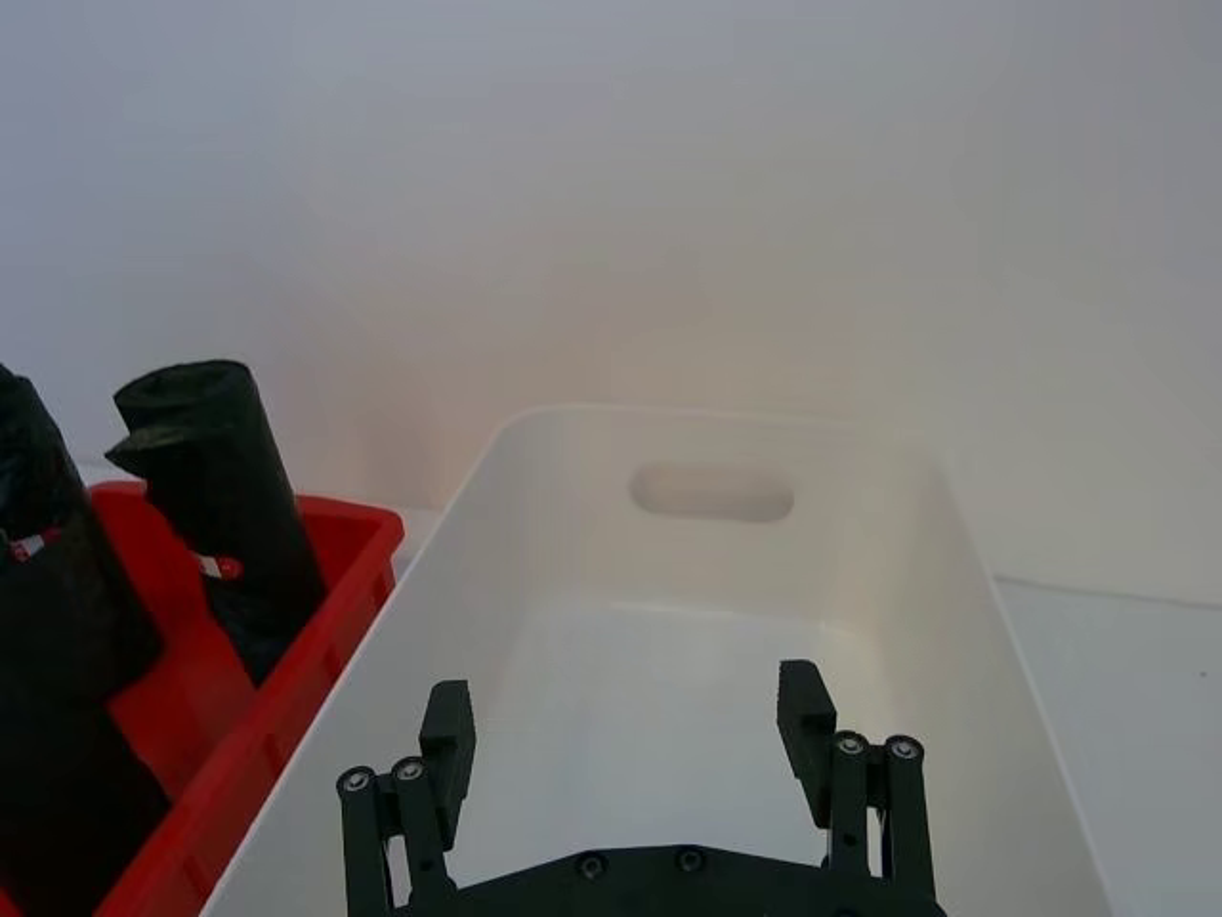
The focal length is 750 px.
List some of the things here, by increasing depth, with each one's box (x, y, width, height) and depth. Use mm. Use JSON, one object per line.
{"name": "black plastic bag roll", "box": [0, 367, 162, 334], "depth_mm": 208}
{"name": "black plastic bag roll", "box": [0, 669, 168, 248], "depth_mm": 224}
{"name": "black plastic bag roll", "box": [107, 361, 218, 323], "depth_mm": 267}
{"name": "red plastic crate", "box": [92, 483, 313, 434], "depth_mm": 334}
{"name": "white plastic bin", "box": [208, 407, 901, 510], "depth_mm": 397}

